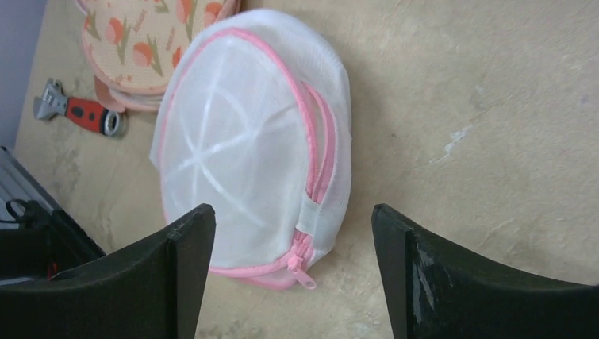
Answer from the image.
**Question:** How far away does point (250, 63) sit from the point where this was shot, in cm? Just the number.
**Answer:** 19.6

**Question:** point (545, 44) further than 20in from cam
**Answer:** no

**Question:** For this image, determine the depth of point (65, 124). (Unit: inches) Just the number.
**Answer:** 18.8

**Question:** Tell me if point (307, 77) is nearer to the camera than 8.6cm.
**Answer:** no

